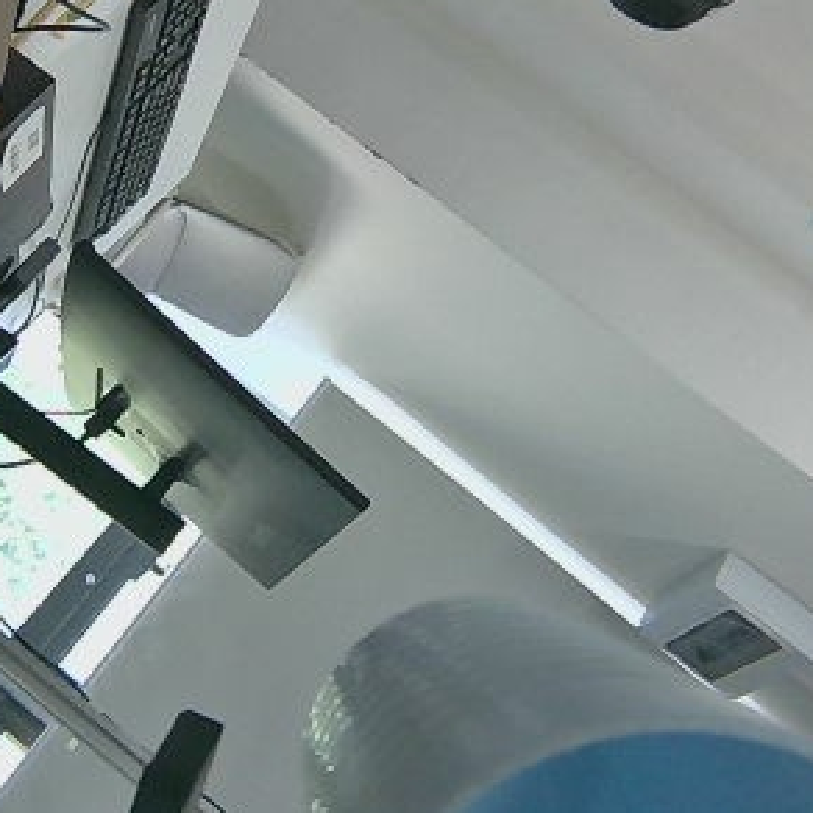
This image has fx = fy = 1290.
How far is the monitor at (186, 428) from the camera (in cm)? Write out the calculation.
Actual size ≈ 31.2 cm
Edge pixels: (62, 314), (316, 547)
Size in pixels = √((316 - 62)² + (547 - 314)²) = 345 px
Depth = focal length · actual size / size in pixels = 1290 · 31.2 / 345 = 116.7 cm
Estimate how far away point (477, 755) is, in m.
0.148
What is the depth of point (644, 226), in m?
2.448
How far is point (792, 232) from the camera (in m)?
2.396
